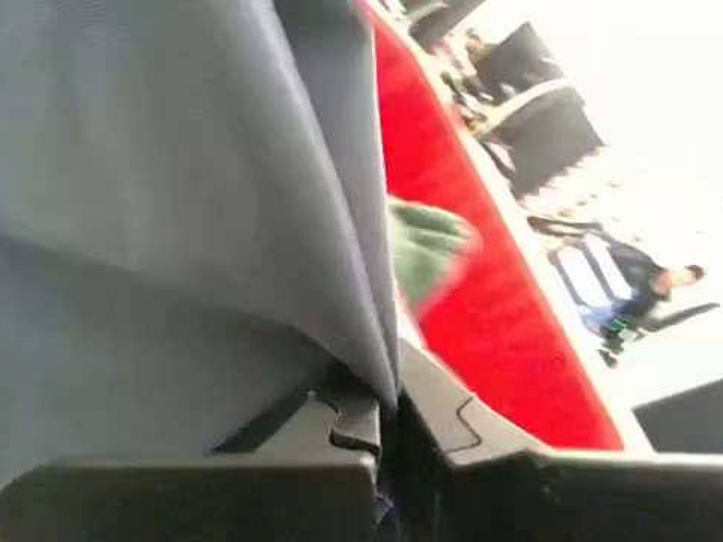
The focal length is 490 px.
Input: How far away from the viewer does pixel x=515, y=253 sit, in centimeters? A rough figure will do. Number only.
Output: 58
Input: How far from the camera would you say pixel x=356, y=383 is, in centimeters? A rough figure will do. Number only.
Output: 8
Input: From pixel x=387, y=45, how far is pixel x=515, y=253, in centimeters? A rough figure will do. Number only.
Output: 33
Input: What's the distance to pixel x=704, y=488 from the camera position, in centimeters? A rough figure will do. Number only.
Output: 4
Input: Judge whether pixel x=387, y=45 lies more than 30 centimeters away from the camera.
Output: yes
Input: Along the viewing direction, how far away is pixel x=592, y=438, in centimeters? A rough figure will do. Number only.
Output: 53
